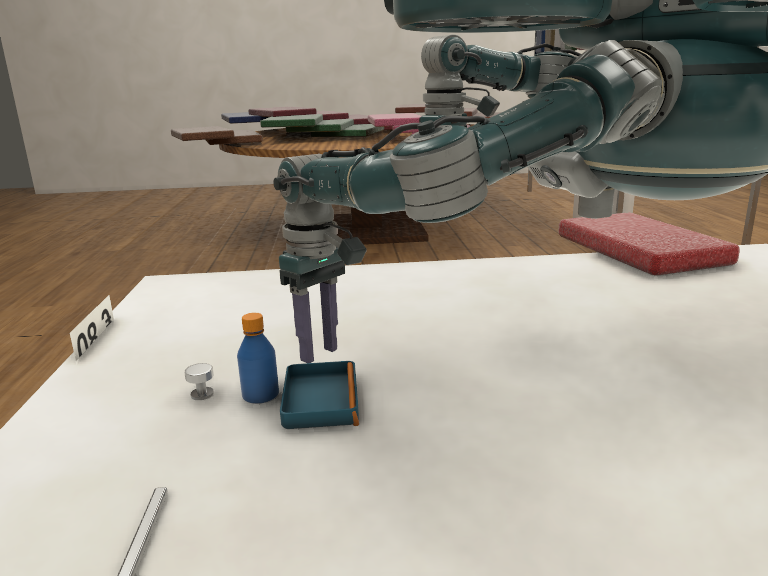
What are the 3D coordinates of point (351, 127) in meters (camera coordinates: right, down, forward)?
(-0.240, -1.184, 4.435)

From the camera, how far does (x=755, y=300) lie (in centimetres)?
113.9

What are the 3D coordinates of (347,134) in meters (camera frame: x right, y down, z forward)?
(-0.259, -1.089, 4.267)

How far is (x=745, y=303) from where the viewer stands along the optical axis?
3.693 feet

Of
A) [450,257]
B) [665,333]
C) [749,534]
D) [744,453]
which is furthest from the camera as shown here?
[450,257]

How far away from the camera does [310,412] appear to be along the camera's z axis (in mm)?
758

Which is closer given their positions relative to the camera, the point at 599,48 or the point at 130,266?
the point at 599,48

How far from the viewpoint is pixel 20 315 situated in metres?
3.36

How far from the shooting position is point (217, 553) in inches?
22.42

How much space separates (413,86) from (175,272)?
4.17m

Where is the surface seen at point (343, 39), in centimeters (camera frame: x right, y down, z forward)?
(-46.1, -282.9, 684.6)

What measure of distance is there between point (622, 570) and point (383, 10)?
7103mm

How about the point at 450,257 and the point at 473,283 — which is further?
the point at 450,257

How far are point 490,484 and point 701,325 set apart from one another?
596 mm

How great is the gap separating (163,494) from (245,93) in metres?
6.91

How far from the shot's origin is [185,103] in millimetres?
6936

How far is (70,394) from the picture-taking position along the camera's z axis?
87.1cm

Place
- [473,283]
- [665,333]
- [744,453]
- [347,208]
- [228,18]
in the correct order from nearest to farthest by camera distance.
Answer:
1. [744,453]
2. [665,333]
3. [473,283]
4. [347,208]
5. [228,18]

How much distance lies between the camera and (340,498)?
2.095ft

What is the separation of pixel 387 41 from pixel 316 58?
2.744 feet

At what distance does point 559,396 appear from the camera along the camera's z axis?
825mm

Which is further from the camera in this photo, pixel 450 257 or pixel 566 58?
pixel 450 257

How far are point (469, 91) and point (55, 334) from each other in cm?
551.2
